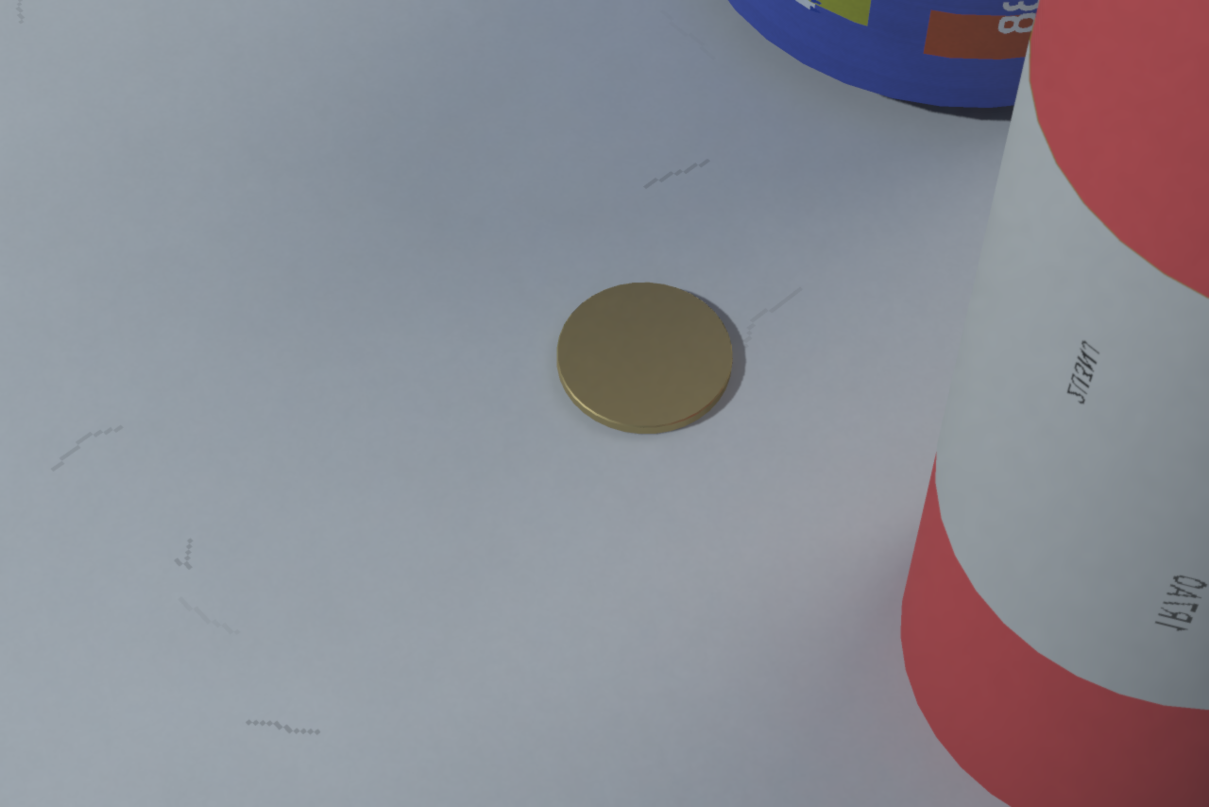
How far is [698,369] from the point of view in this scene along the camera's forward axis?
0.362 metres

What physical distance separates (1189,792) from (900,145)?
4.70 inches

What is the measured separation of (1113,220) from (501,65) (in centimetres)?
17.7

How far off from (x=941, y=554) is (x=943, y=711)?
0.028 m

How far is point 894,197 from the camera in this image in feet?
1.255

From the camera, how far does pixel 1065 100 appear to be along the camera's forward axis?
23.4cm

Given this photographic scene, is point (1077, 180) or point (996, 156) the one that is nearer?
point (1077, 180)

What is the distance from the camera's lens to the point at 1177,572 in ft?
0.879

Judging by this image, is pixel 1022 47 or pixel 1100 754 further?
pixel 1022 47

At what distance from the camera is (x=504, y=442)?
0.358 metres

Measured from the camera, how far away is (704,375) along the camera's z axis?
1.187 ft

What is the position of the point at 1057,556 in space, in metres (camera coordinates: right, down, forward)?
(0.050, 0.017, 0.279)

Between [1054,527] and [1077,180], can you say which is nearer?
[1077,180]

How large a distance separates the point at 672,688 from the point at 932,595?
0.040 meters

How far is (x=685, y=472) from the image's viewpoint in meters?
0.355

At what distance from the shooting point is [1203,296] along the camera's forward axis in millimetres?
231

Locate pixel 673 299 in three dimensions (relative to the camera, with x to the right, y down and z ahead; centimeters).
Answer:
(1.0, -1.5, 36.9)
